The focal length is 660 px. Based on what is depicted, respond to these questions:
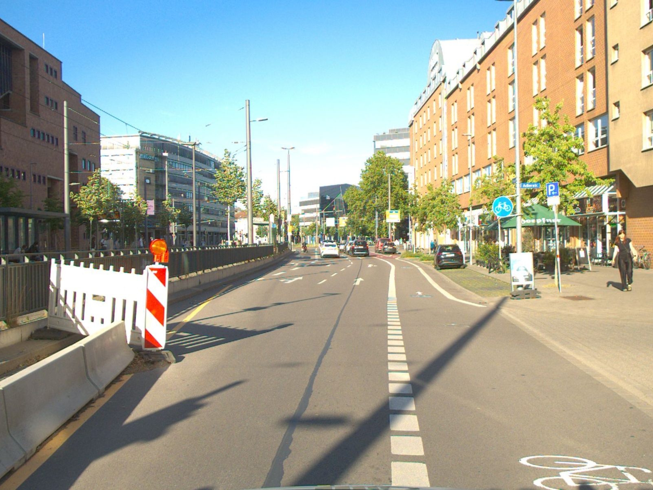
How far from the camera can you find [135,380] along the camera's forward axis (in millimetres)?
7530

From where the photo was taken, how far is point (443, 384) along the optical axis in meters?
7.41

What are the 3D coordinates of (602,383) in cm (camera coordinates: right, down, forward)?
(319, 152, 758)

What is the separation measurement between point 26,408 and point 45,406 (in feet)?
1.48

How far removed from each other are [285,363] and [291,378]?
111cm

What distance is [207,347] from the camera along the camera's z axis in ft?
32.3

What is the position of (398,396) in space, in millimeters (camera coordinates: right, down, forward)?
(753, 1495, 6836)

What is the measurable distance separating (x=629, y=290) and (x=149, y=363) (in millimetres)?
15908

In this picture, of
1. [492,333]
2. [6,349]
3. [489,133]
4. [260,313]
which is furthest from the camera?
[489,133]

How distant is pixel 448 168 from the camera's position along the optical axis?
77825mm

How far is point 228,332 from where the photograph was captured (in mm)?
11651

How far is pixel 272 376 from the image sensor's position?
25.7ft

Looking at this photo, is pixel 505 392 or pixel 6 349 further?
pixel 6 349

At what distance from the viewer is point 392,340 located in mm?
10846

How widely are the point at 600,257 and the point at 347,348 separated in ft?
103

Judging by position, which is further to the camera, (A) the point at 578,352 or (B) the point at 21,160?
(B) the point at 21,160

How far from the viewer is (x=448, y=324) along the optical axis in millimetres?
13155

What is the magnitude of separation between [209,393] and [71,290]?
3.86 meters

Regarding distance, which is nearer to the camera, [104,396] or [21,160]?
[104,396]

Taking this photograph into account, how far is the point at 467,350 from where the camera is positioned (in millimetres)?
9770

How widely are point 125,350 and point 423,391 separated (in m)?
3.78

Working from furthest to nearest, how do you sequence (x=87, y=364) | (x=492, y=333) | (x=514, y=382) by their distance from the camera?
(x=492, y=333), (x=514, y=382), (x=87, y=364)

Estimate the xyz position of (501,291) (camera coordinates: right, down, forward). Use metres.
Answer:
(6.06, 1.52, 22.71)
